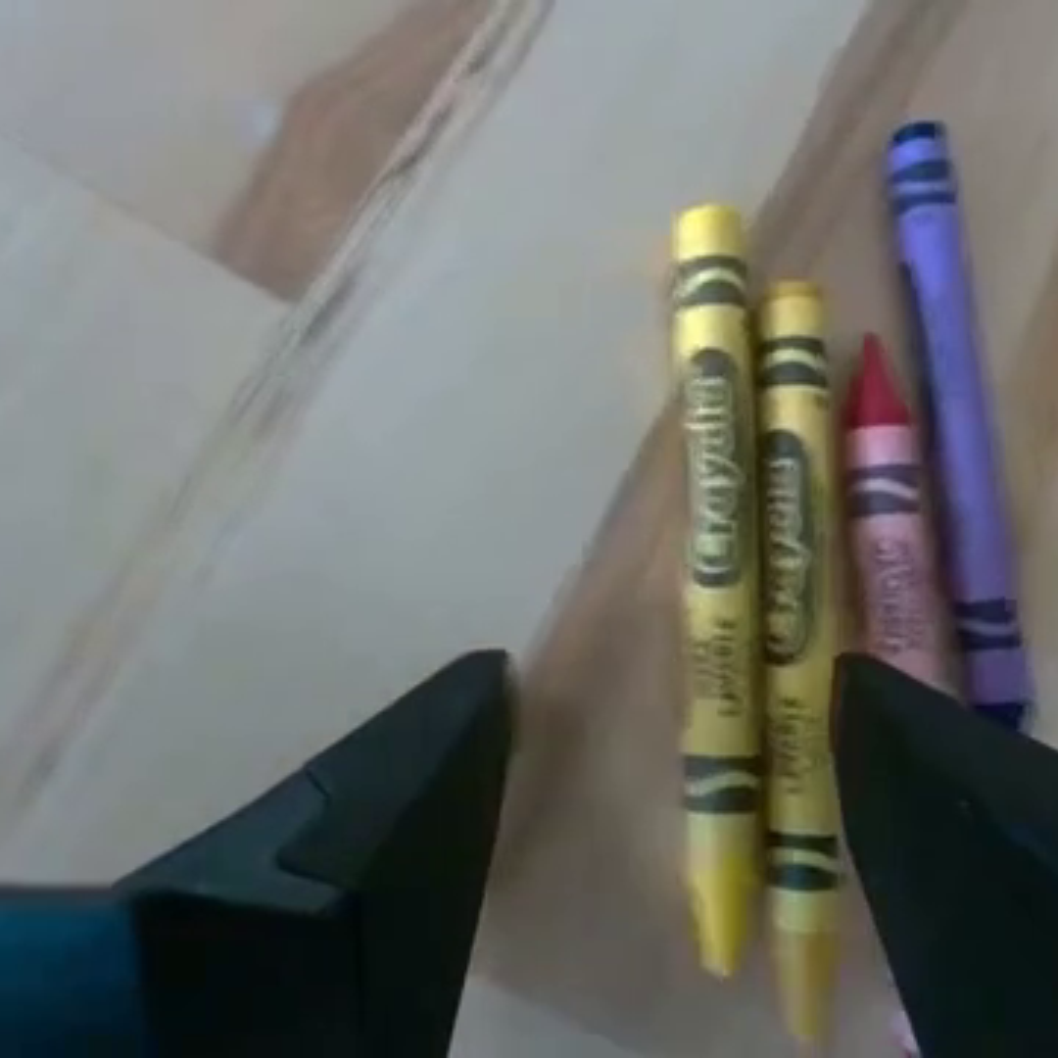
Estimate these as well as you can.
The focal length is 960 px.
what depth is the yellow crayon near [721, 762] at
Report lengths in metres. 0.107 m
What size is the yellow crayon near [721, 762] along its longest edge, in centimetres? 9.0 cm
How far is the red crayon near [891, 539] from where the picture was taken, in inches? 4.7 in
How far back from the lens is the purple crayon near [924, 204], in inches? 5.1 in
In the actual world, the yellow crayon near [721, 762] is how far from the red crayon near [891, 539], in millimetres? 36 mm
